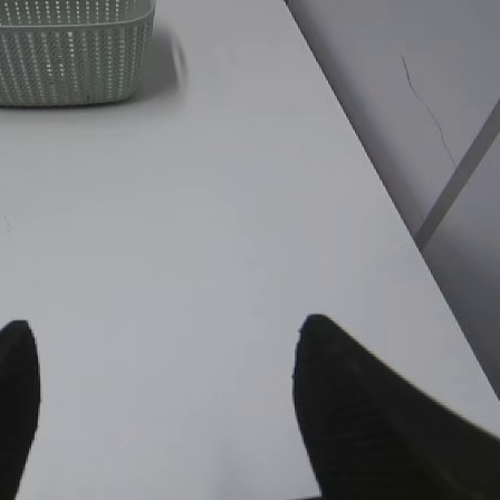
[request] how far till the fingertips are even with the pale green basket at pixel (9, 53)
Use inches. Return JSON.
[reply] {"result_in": 15.0}
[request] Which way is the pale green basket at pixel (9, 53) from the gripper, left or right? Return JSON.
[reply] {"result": "left"}
